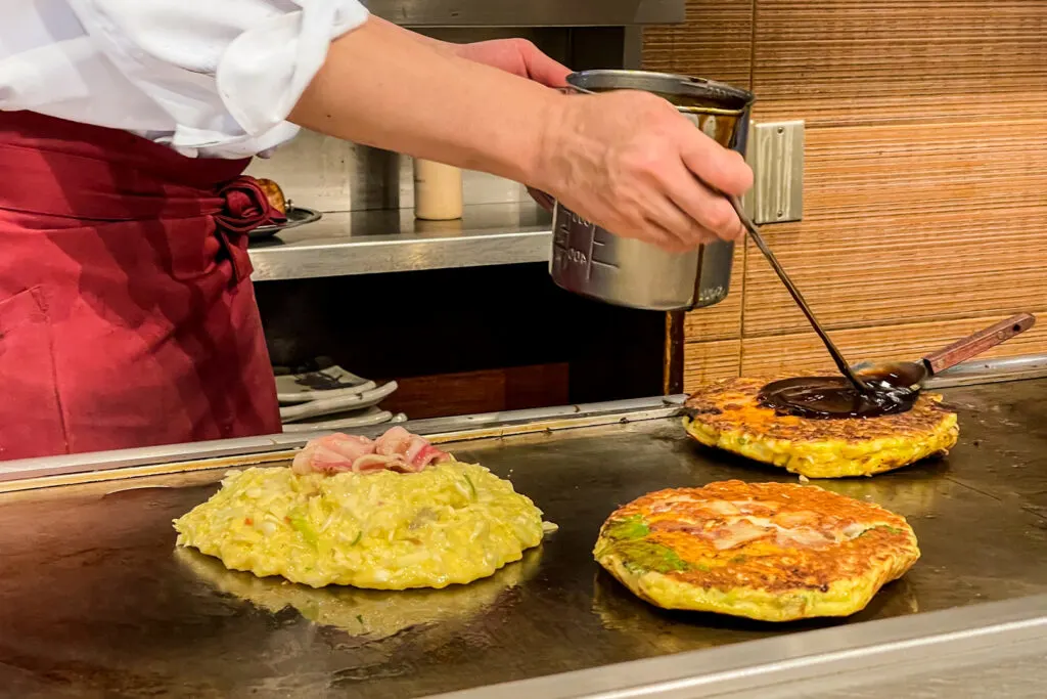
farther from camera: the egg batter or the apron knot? The apron knot.
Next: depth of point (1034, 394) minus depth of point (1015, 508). ~21.6 cm.
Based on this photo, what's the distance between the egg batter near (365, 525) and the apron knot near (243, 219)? ~33.3 cm.
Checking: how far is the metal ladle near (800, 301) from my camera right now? ~114.0 cm.
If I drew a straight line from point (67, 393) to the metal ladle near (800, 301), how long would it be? ~46.8 cm.
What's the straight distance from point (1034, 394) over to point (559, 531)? ~42.7 cm.
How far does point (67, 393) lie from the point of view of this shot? ~122.0 cm.
